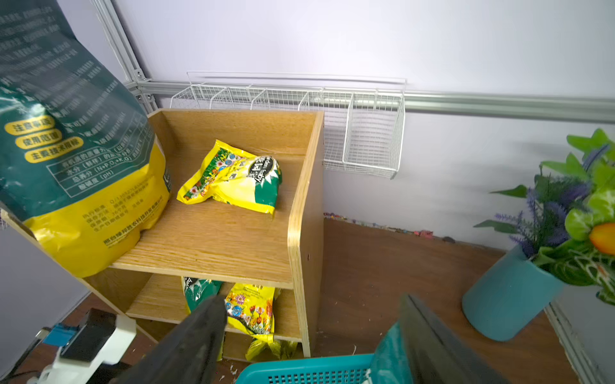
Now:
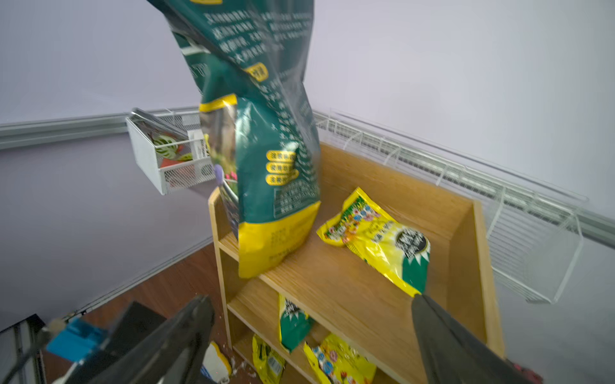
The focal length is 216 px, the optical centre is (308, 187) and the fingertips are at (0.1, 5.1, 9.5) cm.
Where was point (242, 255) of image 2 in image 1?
[56, 253]
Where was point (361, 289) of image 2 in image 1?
[227, 229]
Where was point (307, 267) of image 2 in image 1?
[169, 234]
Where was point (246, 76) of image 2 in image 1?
out of view
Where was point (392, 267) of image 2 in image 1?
[246, 196]
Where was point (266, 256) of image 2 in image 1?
[96, 242]
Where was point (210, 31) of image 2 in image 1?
out of view
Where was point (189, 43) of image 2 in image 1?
out of view
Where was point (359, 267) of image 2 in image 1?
[227, 211]
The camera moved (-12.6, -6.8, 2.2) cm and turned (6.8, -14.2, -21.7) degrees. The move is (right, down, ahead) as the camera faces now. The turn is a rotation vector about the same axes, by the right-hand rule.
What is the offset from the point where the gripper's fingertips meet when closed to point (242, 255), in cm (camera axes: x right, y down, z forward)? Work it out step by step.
In image 1: (56, 253)
Lens distortion: small
Corrected for the turn = (56, 253) rotated by (-6.8, 14.2, 21.7) degrees = (144, 193)
Parallax in x = 144 − 242 = -98 px
Pixels from centre = 144 − 308 = -164 px
Depth = (focal length × move right − pixels from centre × move ahead) ÷ parallax = (216 × (-12.6) − (-164) × 2.2) ÷ (-98) = (-2721.6 − (-360.8)) ÷ (-98) = -2360.8 ÷ (-98) = 24.1 cm
Right of the camera ≈ -7.4 cm
Down from the camera ≈ 7.0 cm
From the fingertips = (right, down, depth) − fingertips = (-7.4, 7.0, 24.1) − (0.1, 5.1, 9.5) = (-7.5, 1.9, 14.6) cm
Is that point where the fingertips would close? no
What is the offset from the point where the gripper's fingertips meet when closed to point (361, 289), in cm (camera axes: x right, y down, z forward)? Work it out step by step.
In image 1: (227, 229)
Lens distortion: small
Corrected for the turn = (227, 229) rotated by (-6.8, 14.2, 21.7) degrees = (268, 230)
Parallax in x = 268 − 361 = -93 px
Pixels from centre = 268 − 308 = -40 px
Depth = (focal length × move right − pixels from centre × move ahead) ÷ parallax = (216 × (-12.6) − (-40) × 2.2) ÷ (-93) = (-2721.6 − (-88)) ÷ (-93) = -2633.6 ÷ (-93) = 28.3 cm
Right of the camera ≈ 6.9 cm
Down from the camera ≈ 12.5 cm
From the fingertips = (right, down, depth) − fingertips = (6.9, 12.5, 28.3) − (0.1, 5.1, 9.5) = (6.8, 7.4, 18.8) cm
Is that point where the fingertips would close? no
